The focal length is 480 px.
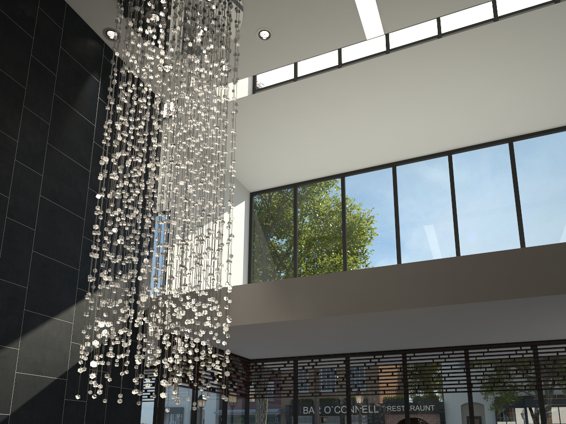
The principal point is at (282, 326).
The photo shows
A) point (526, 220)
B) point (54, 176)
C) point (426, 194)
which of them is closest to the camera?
point (54, 176)

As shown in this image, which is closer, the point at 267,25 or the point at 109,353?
the point at 109,353

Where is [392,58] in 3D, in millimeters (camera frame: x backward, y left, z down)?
(-5696, -1311, -3208)

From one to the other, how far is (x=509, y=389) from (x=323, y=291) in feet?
10.3

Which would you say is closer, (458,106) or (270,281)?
(270,281)

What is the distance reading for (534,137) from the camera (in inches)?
278

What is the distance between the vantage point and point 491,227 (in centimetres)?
701

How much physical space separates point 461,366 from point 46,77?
239 inches

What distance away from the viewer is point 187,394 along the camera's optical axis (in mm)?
6406

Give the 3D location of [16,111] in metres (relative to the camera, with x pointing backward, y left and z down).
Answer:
(-4.32, 2.41, -1.95)

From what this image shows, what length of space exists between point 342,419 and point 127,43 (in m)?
5.51

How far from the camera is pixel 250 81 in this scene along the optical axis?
6.09m

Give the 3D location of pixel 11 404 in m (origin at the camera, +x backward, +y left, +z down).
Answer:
(-4.03, 2.29, 0.66)

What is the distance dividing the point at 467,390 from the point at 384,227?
2844 millimetres

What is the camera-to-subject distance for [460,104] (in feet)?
21.2

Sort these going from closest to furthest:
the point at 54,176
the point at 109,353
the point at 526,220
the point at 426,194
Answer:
the point at 109,353 < the point at 54,176 < the point at 526,220 < the point at 426,194

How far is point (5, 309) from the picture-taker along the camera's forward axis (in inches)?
159

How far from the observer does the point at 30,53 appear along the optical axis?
451 cm

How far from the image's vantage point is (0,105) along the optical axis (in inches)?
164

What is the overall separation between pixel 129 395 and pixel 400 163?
5562 mm

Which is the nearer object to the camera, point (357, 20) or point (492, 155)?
point (357, 20)

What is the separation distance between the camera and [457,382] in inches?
265

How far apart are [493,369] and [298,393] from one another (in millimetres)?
2889
